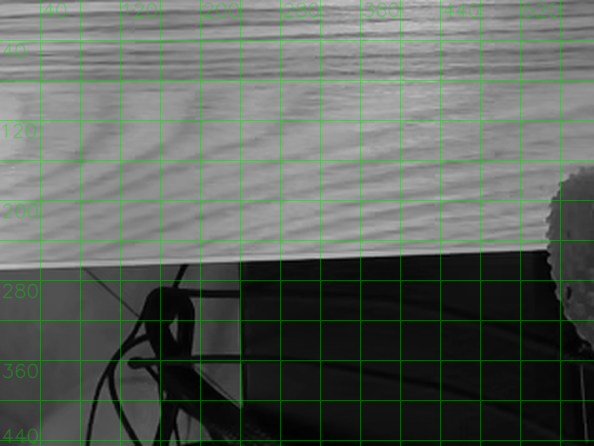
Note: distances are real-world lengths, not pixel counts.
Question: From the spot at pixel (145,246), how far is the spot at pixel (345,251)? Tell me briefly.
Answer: 4.0 cm

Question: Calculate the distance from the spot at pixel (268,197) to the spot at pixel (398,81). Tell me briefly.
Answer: They're about 3.6 cm apart.

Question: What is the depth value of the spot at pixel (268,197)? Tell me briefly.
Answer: About 14.8 cm from the camera.

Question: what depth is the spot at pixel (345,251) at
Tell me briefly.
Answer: 15.1 cm or so.

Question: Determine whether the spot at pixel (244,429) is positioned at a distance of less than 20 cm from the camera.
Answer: no

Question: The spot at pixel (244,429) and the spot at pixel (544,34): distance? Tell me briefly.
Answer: Roughly 26.3 cm.

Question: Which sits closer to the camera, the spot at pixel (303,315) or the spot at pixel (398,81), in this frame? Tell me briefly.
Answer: The spot at pixel (398,81) is closest.

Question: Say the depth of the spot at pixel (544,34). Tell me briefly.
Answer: The depth is 15.8 cm.

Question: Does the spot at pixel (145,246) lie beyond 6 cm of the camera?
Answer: yes

